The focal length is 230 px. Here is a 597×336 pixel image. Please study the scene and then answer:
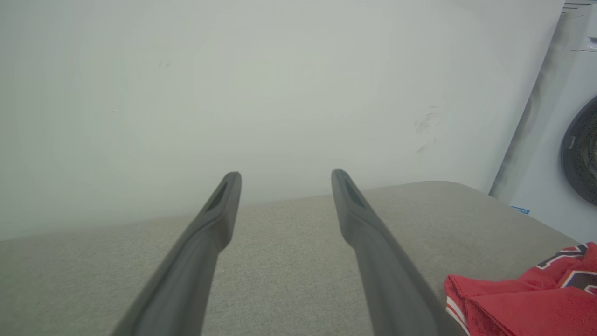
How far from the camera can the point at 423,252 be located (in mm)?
333

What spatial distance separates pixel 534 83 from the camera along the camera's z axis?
84.9cm

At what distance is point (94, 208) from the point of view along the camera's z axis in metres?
0.51

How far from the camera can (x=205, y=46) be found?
0.47 meters

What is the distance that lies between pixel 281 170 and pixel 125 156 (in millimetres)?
362

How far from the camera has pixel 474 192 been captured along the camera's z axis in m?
0.55

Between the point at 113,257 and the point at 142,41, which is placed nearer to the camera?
the point at 113,257

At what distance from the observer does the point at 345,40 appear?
1.833 feet

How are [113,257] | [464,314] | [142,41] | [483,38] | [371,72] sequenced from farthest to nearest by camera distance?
[483,38]
[371,72]
[142,41]
[113,257]
[464,314]

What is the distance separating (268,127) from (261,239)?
306mm

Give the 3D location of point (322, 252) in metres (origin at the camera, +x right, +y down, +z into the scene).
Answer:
(0.036, 0.133, 0.326)

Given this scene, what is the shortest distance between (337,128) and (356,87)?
0.12 m

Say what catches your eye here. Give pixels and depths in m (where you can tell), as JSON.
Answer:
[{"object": "white washing machine", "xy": [564, 140]}, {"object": "garment", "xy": [526, 299], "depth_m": 0.235}]

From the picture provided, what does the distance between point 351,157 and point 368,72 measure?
0.794ft

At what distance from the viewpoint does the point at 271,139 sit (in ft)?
1.93

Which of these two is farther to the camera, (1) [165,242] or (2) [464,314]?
(1) [165,242]

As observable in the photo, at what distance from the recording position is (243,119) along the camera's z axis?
0.55 m

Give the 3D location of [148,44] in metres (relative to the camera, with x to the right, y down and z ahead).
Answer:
(-0.291, -0.226, 0.437)
